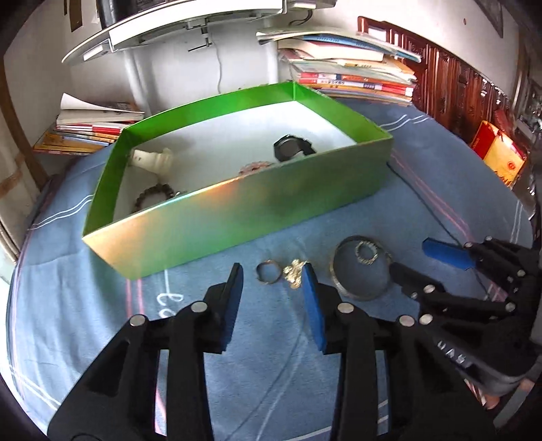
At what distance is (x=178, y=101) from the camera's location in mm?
481

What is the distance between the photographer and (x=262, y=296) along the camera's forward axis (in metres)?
0.153

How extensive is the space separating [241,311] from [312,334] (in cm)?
5.6

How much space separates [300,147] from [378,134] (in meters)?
0.096

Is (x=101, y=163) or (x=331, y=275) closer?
(x=331, y=275)

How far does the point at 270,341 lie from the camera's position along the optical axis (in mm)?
130

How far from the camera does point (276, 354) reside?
0.404 feet

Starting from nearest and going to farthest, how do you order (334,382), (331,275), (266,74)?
(334,382)
(331,275)
(266,74)

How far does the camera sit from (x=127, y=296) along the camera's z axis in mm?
150

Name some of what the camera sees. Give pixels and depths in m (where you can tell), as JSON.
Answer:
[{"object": "small ring", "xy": [268, 271]}, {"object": "green box", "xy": [237, 210], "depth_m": 0.148}]

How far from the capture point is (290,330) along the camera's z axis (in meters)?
0.134

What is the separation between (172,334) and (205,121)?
0.287 metres

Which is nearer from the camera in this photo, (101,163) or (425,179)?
(425,179)

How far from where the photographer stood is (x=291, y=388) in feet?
0.345

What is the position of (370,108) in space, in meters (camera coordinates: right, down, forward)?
(0.199, -0.213, 0.340)

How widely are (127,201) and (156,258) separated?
0.101 m

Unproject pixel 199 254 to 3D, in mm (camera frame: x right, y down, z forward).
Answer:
(-61, 33, 169)

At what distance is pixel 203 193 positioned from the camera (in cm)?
12.5
